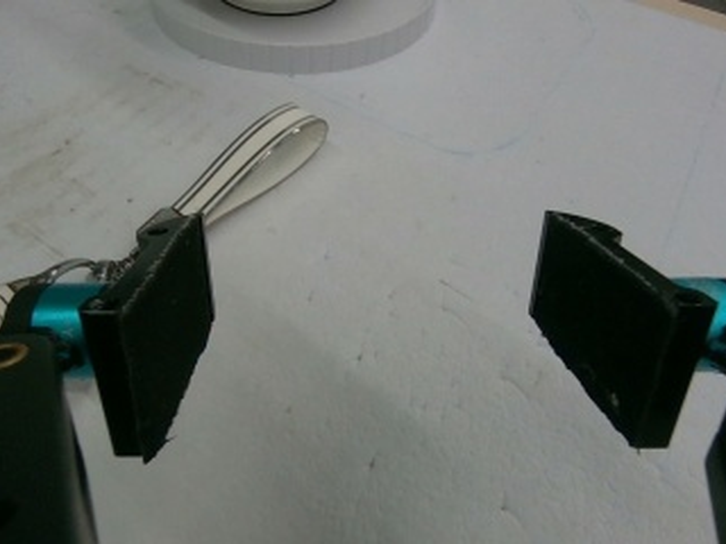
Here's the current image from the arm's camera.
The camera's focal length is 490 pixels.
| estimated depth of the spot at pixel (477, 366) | 16.2 cm |
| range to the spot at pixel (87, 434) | 13.7 cm |
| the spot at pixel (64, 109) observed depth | 21.9 cm |
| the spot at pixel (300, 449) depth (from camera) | 14.2 cm |
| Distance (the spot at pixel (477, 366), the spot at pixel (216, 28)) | 20.7 cm |
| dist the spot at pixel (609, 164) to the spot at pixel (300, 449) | 18.2 cm |
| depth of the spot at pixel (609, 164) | 22.6 cm |
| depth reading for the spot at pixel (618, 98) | 25.6 cm |
